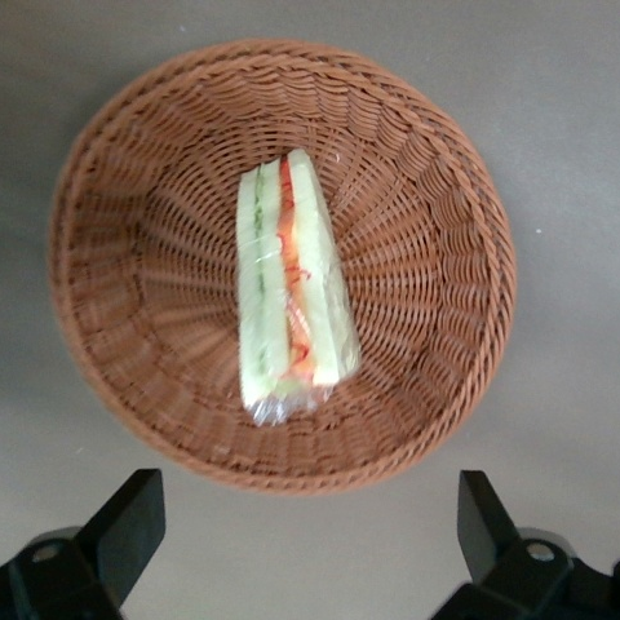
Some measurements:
<question>Planning a pinch grasp on the basket: how wide is it?
a: 193.8 cm
b: 28.8 cm
c: 54.4 cm
d: 102.7 cm</question>
<answer>b: 28.8 cm</answer>
<question>Estimate how far the basket near (131,258) lies from the sandwich near (291,289) in the physical scene.
a: 8.2 cm
b: 4.3 cm
c: 15.5 cm
d: 2.3 cm</question>
<answer>c: 15.5 cm</answer>
<question>So how far away from us is the sandwich in this picture?
a: 39.2 cm
b: 17.7 cm
c: 58.3 cm
d: 26.3 cm</question>
<answer>d: 26.3 cm</answer>
